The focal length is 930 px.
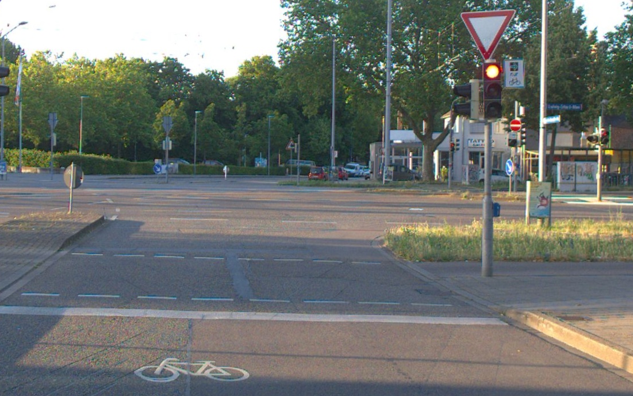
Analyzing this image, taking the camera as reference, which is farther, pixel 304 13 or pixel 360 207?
pixel 304 13

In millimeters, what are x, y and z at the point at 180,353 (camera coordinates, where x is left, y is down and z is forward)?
(1165, 1269, 7948)

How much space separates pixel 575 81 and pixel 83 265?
51721mm

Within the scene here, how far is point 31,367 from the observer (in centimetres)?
708

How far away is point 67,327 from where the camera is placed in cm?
888

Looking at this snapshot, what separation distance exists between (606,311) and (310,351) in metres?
3.90

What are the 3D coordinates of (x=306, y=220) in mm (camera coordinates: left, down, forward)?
(297, 583, 25848)

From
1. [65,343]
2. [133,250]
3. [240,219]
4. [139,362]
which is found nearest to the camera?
[139,362]

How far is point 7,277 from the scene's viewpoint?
12.3m

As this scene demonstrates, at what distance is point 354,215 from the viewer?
27819mm

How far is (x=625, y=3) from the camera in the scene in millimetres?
75135

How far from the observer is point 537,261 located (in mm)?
16744

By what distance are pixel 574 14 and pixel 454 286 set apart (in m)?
51.0

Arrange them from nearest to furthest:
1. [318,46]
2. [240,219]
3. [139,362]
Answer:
[139,362] < [240,219] < [318,46]

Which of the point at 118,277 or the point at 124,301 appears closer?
the point at 124,301

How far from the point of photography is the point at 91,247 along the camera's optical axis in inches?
658

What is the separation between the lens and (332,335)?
29.3ft

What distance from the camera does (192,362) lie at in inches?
294

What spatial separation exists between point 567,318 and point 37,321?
17.6 feet

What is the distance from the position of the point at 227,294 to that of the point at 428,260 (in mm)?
5912

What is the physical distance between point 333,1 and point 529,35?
48.1 feet

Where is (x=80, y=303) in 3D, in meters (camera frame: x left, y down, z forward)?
(2.68, 1.14, 10.39)

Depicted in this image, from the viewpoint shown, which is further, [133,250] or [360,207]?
[360,207]
